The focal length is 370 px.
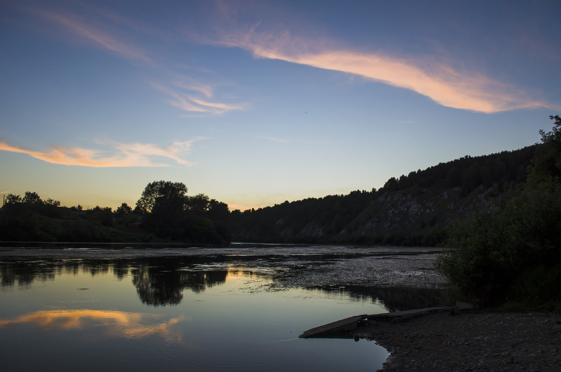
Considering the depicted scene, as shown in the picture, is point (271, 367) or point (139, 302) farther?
point (139, 302)

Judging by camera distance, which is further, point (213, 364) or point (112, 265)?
point (112, 265)

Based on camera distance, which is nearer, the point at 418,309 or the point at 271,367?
the point at 271,367

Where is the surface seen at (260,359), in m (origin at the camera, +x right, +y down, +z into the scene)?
(-0.53, 4.64, 9.90)

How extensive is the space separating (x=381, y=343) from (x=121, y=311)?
33.7 ft

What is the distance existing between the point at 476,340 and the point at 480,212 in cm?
968

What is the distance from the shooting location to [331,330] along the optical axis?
12047mm

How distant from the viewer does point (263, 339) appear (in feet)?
38.5

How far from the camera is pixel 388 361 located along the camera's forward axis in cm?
941

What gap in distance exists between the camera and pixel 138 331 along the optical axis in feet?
40.0

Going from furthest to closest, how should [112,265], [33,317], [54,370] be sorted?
[112,265] → [33,317] → [54,370]

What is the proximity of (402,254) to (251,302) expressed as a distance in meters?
51.8

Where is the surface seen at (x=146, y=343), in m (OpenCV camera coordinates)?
(-3.96, 4.64, 10.88)

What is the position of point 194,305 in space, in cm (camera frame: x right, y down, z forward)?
(-390, 539, 1670)

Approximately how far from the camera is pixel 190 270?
31.7 metres

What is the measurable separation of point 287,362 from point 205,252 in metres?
59.2

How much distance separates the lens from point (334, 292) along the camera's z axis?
68.4ft

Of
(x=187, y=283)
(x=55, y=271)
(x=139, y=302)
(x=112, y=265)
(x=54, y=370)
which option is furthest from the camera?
(x=112, y=265)

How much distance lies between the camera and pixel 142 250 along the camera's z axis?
6581 cm

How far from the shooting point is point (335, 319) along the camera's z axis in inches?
573

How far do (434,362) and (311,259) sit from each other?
41991mm

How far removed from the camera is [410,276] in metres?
27.8

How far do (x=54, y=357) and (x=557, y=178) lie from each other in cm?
2705
